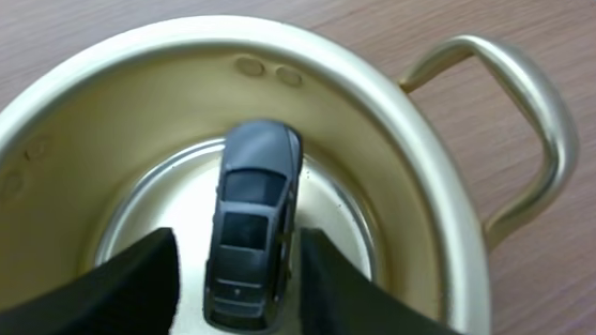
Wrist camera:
> How wide is the little car at pixel (253,225) from the gripper's point of view (inches)? Leave out the unit.
0.9
> Which is at a greater distance from the camera, the little car at pixel (253,225) or the pot at pixel (71,117)?
pot
> How long is the little car at pixel (253,225), as best you can tell (inches)? Leave out the unit.
2.3
